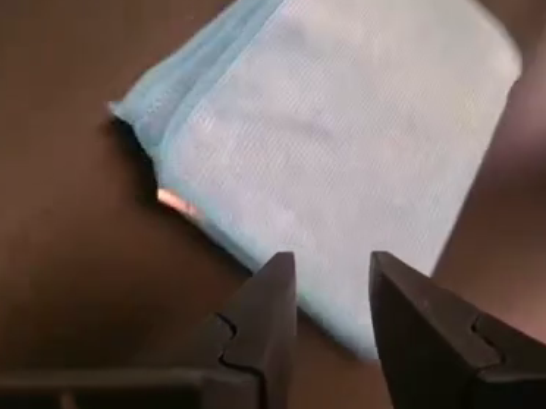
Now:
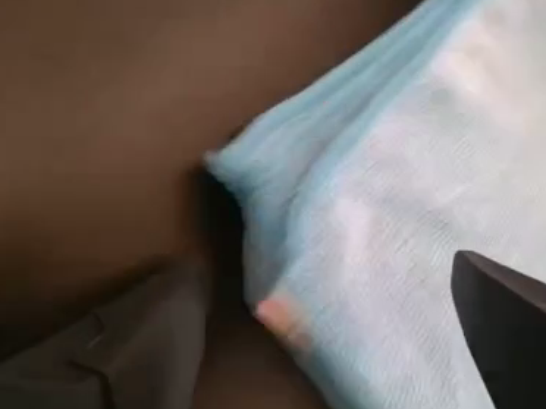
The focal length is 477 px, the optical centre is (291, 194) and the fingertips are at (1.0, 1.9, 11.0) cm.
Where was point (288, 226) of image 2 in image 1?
[167, 142]
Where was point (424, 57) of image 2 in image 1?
[277, 3]
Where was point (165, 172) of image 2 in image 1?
[88, 123]
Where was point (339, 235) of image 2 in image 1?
[210, 144]
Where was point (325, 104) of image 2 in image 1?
[195, 55]
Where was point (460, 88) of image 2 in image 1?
[312, 22]
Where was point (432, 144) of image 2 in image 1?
[290, 71]
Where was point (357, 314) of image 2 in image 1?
[233, 193]
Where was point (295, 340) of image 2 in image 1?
[193, 214]
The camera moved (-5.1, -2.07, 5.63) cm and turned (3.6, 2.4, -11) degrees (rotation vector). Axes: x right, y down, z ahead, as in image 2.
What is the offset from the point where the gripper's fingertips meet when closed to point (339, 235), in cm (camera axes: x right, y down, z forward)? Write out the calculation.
Match in image 1: (210, 144)
Lens distortion: small
Without the rotation = (210, 144) rotated by (-3.6, -2.4, 11) degrees = (198, 157)
Parallax in x = 198 − 339 = -141 px
Pixels from centre = 198 − 291 = -93 px
Depth = (focal length × move right − pixels from centre × move ahead) ÷ parallax = (477 × (-5.1) − (-93) × 5.63) ÷ (-141) = (-2432.7 − (-523.59)) ÷ (-141) = -1909.11 ÷ (-141) = 13.5 cm
Right of the camera = (x − centre x) × depth ÷ focal length = (339 − 291) × 13.5 ÷ 477 = 1.4 cm
Down from the camera = (y − centre y) × depth ÷ focal length = (235 − 194) × 13.5 ÷ 477 = 1.2 cm
Offset = (right, down, depth) − fingertips = (1.4, 1.2, 13.5) − (1.0, 1.9, 11.0) = (0.4, -0.7, 2.5) cm
Between the fingers? no
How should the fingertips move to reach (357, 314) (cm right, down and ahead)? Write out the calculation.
Match in image 1: (233, 193)
Lens distortion: small
Without the rotation = (233, 193) rotated by (-3.6, -2.4, 11) degrees = (211, 210)
Parallax in x = 211 − 357 = -146 px
Pixels from centre = 211 − 291 = -80 px
Depth = (focal length × move right − pixels from centre × move ahead) ÷ parallax = (477 × (-5.1) − (-80) × 5.63) ÷ (-146) = (-2432.7 − (-450.4)) ÷ (-146) = -1982.3 ÷ (-146) = 13.6 cm
Right of the camera = (x − centre x) × depth ÷ focal length = (357 − 291) × 13.6 ÷ 477 = 1.9 cm
Down from the camera = (y − centre y) × depth ÷ focal length = (314 − 194) × 13.6 ÷ 477 = 3.4 cm
Offset = (right, down, depth) − fingertips = (1.9, 3.4, 13.6) − (1.0, 1.9, 11.0) = (0.9, 1.5, 2.6) cm
Between the fingers? no
